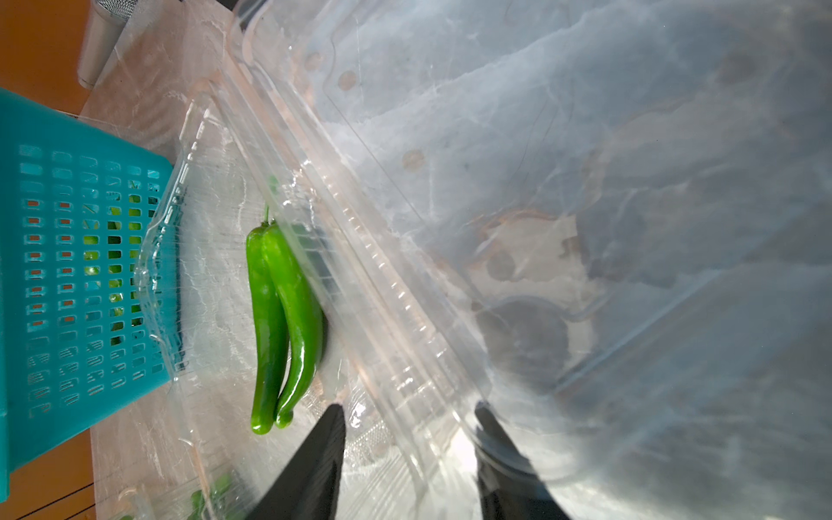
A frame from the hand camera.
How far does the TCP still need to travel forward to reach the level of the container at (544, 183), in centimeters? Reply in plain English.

Ignoring sideways offset, the container at (544, 183) is ahead of the fingertips along the gripper's axis by 4.1 centimeters.

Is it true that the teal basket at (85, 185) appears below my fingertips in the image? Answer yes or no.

No.

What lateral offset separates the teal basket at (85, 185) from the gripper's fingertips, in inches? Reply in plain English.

The TCP must translate sideways to align with the teal basket at (85, 185), by 9.5 inches left.

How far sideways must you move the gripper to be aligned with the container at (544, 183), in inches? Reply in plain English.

The lateral offset of the container at (544, 183) from the gripper fingertips is 1.9 inches right.

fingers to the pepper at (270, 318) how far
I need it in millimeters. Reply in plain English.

The gap between the jaw tips and the pepper at (270, 318) is about 103 millimeters.

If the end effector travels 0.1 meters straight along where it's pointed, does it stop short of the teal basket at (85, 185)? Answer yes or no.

yes

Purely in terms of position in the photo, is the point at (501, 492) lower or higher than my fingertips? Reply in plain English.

In the photo, the point at (501, 492) appears lower than the fingertips.

